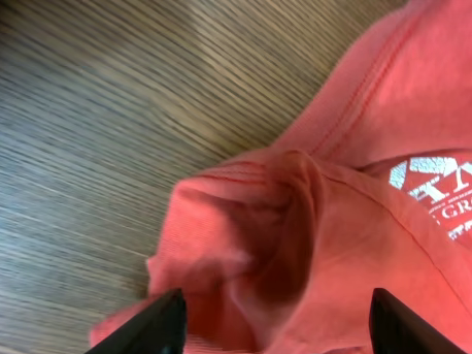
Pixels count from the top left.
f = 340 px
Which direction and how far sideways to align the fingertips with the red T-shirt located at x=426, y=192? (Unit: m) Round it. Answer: 0.07 right
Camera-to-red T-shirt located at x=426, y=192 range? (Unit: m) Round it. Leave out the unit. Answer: 0.17
